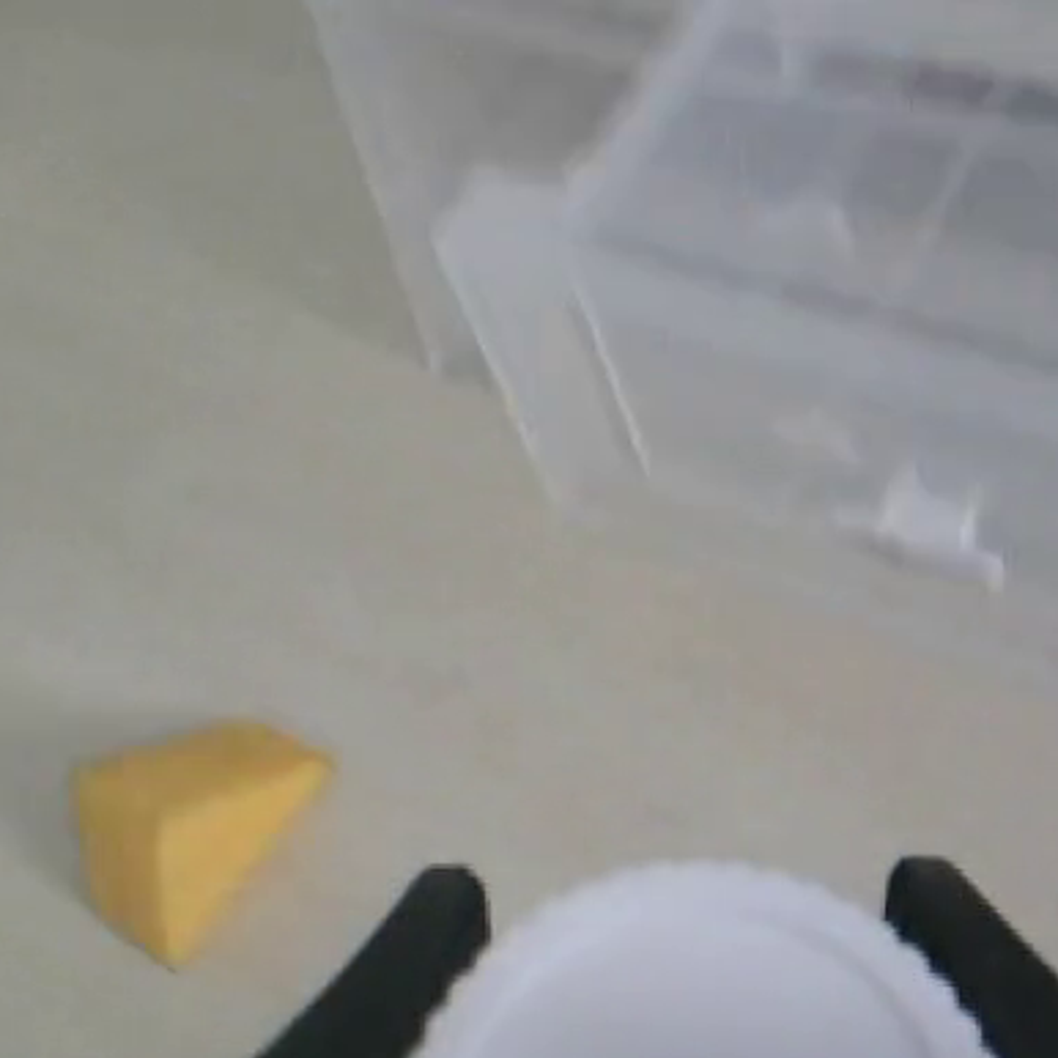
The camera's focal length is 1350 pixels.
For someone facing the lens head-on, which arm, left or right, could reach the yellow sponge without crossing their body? right
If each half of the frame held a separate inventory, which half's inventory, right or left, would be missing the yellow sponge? right
